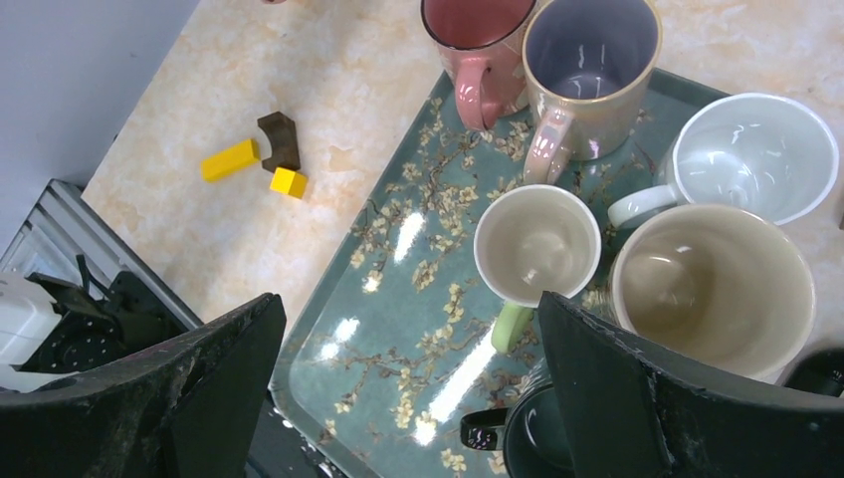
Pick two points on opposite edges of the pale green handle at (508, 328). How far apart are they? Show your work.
Actual size ~ 3.5 cm
Edges: (496, 349), (521, 306)
Size in pixels = sqrt((521 - 496)**2 + (349 - 306)**2) = 50 px
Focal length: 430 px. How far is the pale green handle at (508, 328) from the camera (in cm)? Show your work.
Depth = focal length * actual size / size in pixels = 430 * 3.5 / 50 = 30.1 cm
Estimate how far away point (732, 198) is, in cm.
33.6
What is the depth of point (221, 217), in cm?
50.5
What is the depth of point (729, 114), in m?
0.284
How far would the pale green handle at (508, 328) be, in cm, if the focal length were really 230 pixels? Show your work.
Depth = focal length * actual size / size in pixels = 230 * 3.5 / 50 = 16.1 cm
